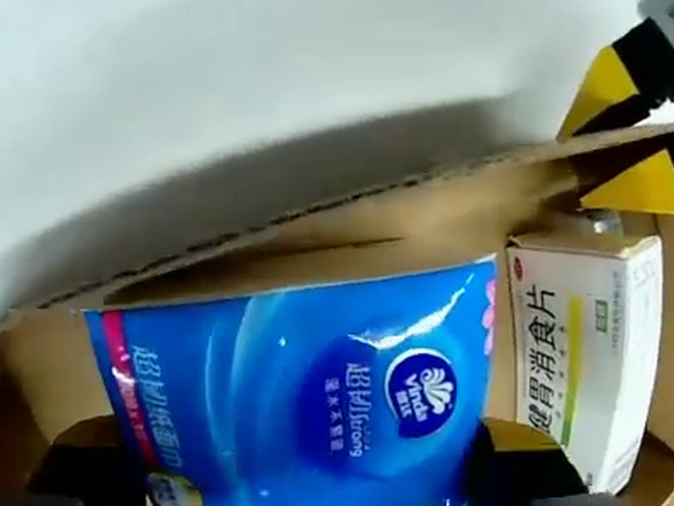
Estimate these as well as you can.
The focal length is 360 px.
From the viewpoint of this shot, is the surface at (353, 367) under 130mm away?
Yes
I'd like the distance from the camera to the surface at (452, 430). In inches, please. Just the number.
3
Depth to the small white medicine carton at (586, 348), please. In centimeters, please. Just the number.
10
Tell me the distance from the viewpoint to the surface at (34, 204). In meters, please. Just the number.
0.10
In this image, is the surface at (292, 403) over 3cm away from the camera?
Yes
